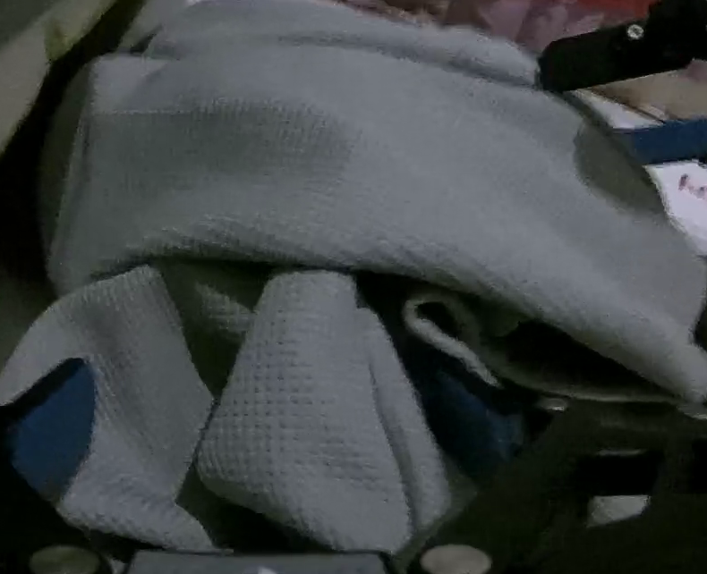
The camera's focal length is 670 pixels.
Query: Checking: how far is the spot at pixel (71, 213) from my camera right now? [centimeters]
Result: 19.2 cm, roughly.
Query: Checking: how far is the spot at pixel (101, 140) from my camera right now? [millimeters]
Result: The depth is 192 mm.
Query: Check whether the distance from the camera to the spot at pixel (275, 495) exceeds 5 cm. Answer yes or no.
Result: yes
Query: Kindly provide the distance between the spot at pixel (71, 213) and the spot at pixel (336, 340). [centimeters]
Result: roughly 10.7 cm
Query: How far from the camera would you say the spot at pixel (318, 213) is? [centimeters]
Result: Approximately 15.0 cm.
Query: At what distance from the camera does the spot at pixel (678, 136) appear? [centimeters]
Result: 25.2 cm or so.
